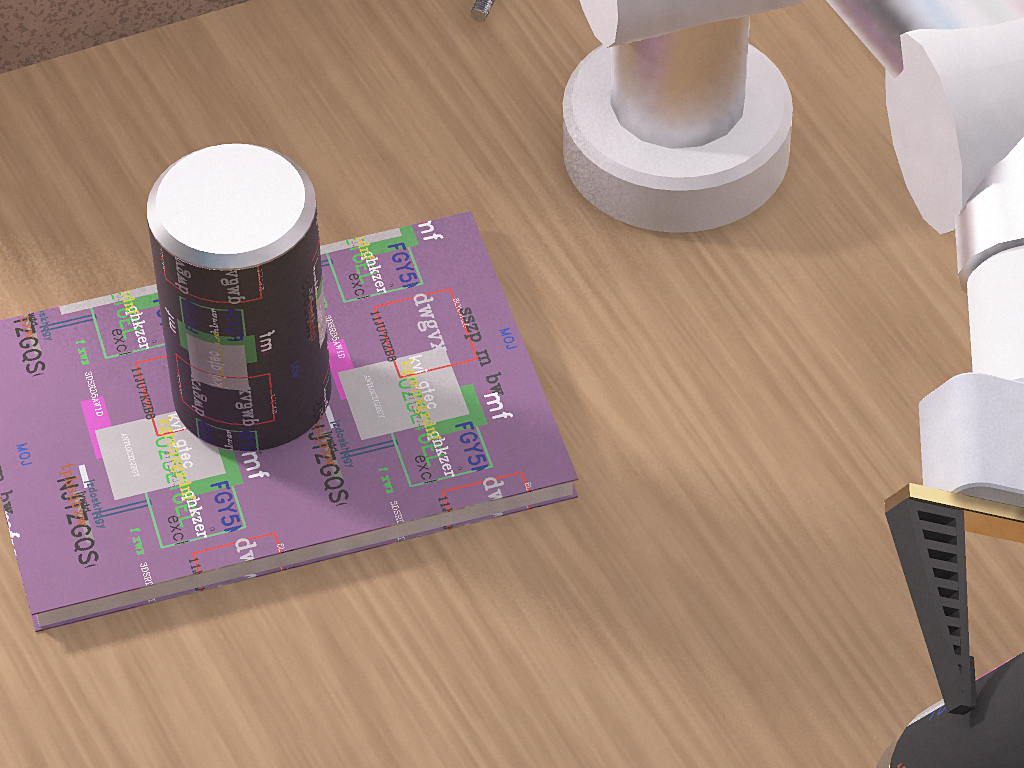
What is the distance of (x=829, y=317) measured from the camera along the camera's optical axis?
1439 millimetres

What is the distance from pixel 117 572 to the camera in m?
1.342

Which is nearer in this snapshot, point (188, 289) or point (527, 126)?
point (188, 289)

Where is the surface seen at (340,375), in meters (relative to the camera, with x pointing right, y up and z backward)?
(-0.072, 0.004, -1.405)

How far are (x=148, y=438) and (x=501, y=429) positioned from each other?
0.146m

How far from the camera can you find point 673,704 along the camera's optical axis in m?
1.314

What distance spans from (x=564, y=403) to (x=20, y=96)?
306 millimetres

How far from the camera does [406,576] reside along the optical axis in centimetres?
135.5

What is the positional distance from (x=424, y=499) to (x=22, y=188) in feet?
0.854

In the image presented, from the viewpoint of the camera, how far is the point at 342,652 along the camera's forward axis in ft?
4.368

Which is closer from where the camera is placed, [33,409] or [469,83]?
[33,409]

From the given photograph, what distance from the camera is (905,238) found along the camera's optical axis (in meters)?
1.467

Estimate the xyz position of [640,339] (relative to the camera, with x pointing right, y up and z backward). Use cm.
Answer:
(5.5, 1.9, -143.2)

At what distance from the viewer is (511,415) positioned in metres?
1.390

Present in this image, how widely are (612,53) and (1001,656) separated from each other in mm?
315

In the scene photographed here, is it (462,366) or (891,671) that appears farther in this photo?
(462,366)

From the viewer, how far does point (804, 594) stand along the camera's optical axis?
4.418 ft
